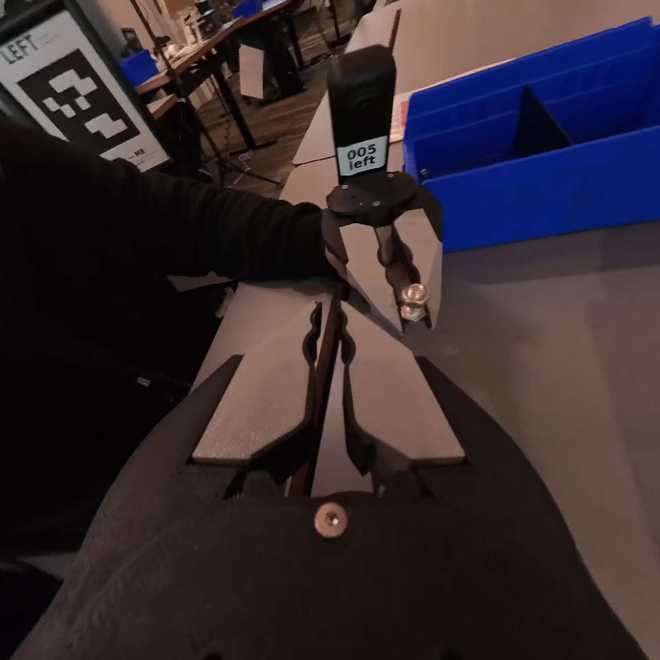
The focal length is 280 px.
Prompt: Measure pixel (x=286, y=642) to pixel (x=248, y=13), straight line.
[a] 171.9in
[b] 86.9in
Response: [a]

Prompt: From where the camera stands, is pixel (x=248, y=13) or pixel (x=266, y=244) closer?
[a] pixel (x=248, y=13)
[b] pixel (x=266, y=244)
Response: [b]

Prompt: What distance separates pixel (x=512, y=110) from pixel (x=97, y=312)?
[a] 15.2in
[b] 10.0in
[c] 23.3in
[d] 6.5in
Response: [c]

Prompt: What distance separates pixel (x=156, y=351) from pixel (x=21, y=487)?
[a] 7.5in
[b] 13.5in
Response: [a]

